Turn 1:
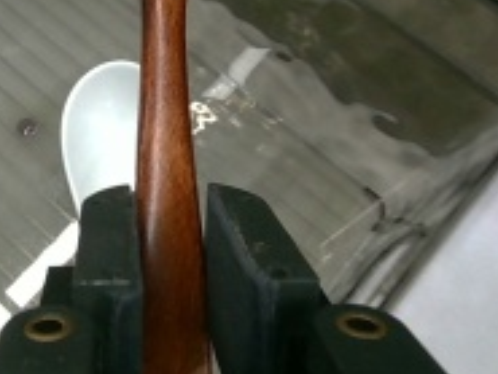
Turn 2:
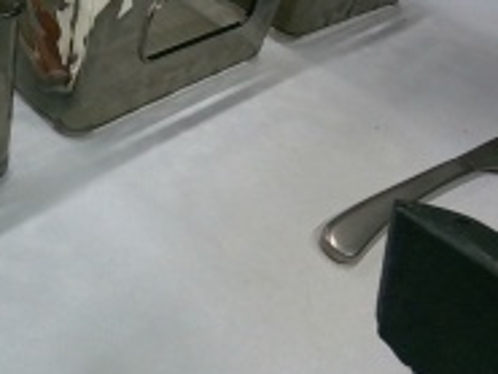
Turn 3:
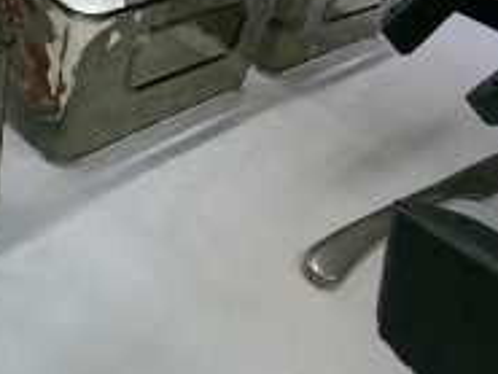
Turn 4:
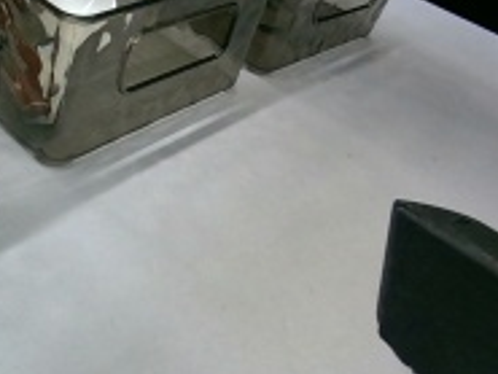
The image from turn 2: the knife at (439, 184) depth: 12 inches
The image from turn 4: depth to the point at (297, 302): 10 inches
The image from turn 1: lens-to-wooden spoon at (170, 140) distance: 4 inches
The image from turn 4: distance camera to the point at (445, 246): 4 inches
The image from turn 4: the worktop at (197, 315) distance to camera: 9 inches
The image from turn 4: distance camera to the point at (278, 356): 9 inches
